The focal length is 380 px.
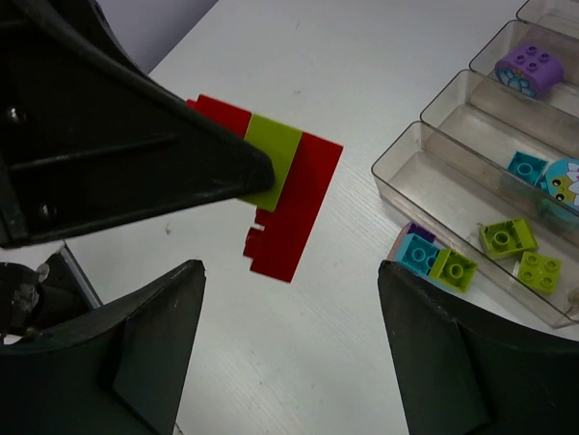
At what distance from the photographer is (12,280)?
44.4 cm

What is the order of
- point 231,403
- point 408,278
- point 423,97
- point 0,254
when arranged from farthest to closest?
point 0,254 > point 423,97 > point 231,403 > point 408,278

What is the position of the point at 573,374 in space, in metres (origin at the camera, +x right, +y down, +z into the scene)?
(0.035, 0.019, 0.046)

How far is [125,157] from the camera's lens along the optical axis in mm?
124

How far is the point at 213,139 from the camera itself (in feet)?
0.423

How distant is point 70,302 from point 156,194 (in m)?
0.493

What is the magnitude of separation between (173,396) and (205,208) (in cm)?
43.3

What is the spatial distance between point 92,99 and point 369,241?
36.3 cm

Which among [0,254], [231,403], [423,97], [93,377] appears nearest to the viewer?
[93,377]

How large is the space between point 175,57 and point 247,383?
558 mm

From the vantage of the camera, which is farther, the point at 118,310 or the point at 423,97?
the point at 423,97

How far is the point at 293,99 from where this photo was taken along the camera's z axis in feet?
1.805

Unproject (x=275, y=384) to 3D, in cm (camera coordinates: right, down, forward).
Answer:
(-1.6, 18.4, 41.9)

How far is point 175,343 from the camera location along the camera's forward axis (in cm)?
11.6

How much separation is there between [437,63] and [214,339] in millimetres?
453

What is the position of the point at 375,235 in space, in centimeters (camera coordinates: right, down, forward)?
(9.9, 2.1, 44.0)

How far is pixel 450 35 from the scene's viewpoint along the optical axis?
1.645ft

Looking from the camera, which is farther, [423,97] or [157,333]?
[423,97]

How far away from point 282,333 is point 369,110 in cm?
30.4

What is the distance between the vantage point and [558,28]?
1.488 ft

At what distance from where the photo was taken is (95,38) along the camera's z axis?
12.7 centimetres

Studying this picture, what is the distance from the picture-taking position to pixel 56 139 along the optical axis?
0.118m
